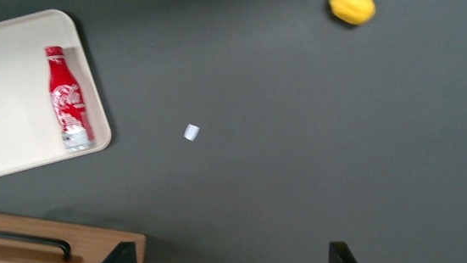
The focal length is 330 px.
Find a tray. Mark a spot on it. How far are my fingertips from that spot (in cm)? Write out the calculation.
Where the fingertips would meet: pixel (229, 248), depth: about 15.5 cm
Tray: pixel (17, 102), depth: about 60.8 cm
Ahead = object depth - fingertip depth = 60.8 - 15.5 = 45.3 cm
Right of the fingertips: about -42.7 cm
Down from the fingertips: about -11.7 cm
Total distance = sqrt(ahead^2 + right^2 + down^2) = sqrt(45.3^2 + (-42.7)^2 + (-11.7)^2) = 63.3 cm
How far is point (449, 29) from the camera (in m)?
0.629
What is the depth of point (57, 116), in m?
0.582
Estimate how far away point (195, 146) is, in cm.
63.7
